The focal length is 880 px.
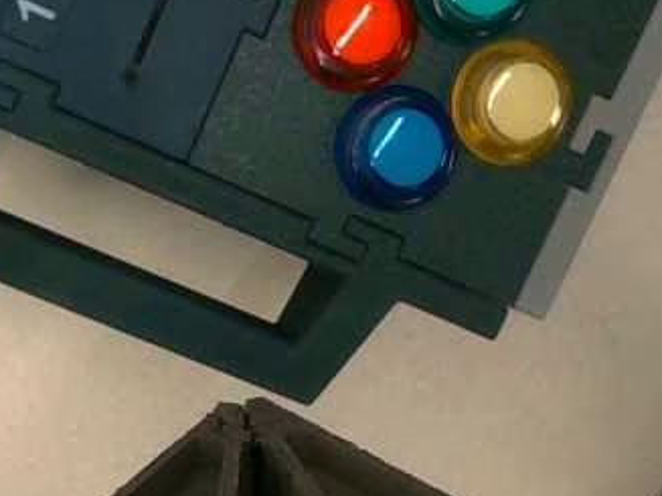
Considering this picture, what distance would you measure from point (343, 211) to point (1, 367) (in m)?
0.15

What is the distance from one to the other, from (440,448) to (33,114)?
21.3 centimetres

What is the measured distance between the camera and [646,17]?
0.873 feet

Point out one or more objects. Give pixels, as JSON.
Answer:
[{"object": "dark-teal end handle", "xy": [134, 258]}]

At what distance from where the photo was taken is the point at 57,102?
21.9 cm

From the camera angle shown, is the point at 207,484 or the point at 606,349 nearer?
the point at 207,484

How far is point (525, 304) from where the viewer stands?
0.850ft

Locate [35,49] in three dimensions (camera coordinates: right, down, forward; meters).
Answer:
(-0.075, -0.051, 0.216)

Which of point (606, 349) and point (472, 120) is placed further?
point (606, 349)

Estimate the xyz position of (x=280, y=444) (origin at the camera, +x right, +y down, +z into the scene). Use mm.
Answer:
(-7, 26, 114)

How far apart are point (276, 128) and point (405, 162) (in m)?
0.04

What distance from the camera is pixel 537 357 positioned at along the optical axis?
0.36 metres

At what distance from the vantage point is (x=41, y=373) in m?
0.31

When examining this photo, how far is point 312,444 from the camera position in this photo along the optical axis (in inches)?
4.54

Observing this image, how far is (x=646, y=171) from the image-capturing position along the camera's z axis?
361 mm

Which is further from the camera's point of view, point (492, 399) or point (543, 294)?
point (492, 399)

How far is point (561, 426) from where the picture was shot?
36.6 cm

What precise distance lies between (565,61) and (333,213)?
0.08 m
